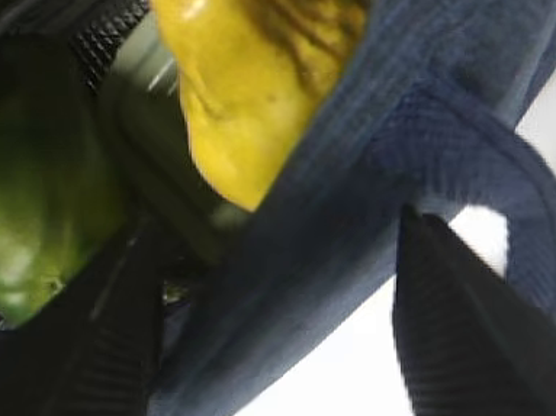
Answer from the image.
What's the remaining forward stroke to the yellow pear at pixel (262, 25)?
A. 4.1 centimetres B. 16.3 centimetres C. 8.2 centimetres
A.
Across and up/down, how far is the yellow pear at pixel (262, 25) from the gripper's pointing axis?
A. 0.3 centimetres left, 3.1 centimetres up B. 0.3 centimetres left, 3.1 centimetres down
A.
